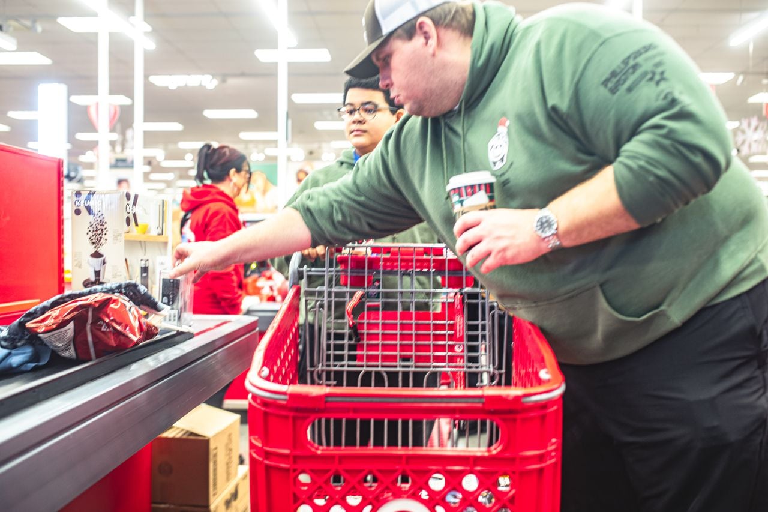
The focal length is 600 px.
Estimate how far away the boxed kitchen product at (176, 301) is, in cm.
173.4
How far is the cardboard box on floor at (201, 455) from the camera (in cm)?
202.5
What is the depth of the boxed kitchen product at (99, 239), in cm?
185.1
